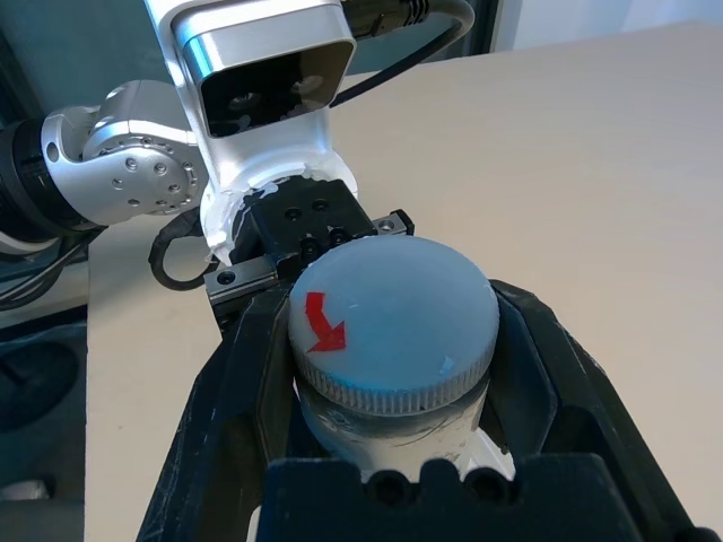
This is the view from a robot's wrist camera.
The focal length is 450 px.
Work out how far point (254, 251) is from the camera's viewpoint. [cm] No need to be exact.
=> Maybe 16 cm.
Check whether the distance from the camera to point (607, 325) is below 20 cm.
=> nope
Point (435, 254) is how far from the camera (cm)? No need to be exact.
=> Roughly 12 cm from the viewpoint.
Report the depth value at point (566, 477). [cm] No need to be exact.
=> The depth is 6 cm.
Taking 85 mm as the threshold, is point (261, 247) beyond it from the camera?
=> yep
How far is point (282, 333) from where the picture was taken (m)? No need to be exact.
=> Estimated at 0.10 m.
